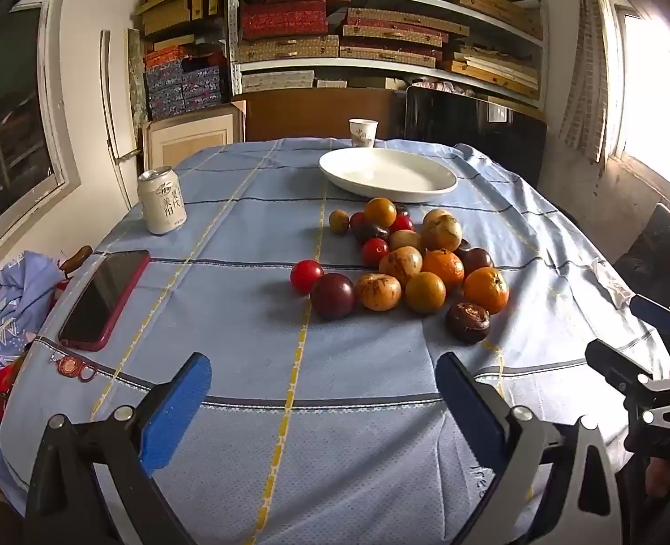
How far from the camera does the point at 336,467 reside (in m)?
0.129

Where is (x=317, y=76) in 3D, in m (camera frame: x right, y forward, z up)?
(-0.088, 1.271, 1.111)

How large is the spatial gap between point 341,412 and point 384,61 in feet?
5.255

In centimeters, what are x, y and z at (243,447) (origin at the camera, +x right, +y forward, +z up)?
(-5.5, 13.8, -10.8)

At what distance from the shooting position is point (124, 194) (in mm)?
1215

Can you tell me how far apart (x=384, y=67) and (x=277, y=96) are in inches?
23.99

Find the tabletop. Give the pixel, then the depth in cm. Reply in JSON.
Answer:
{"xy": [237, 298], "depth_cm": 25.8}

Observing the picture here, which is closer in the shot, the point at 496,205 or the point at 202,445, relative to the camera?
the point at 202,445

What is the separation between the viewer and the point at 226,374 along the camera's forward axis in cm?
18.6

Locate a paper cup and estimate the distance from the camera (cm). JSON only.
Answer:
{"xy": [363, 133], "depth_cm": 62.5}

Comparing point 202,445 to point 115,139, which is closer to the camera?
point 202,445

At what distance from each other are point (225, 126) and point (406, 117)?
96.4 centimetres

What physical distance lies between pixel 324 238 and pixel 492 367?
0.243 metres

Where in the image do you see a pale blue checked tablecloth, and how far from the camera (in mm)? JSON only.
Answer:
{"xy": [246, 325], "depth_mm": 230}

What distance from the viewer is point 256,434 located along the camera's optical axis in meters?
0.146

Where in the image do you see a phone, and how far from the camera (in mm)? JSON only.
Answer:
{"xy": [105, 293], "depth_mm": 238}

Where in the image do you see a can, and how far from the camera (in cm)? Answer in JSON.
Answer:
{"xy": [161, 200], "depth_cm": 31.9}

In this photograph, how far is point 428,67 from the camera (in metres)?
1.152

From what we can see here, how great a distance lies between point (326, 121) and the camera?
1.338 meters

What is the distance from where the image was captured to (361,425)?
0.496ft

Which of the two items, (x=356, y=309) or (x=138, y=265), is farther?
(x=138, y=265)

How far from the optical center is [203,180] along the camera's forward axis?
50.5 cm

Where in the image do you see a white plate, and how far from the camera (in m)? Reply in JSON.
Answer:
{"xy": [387, 175], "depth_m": 0.532}
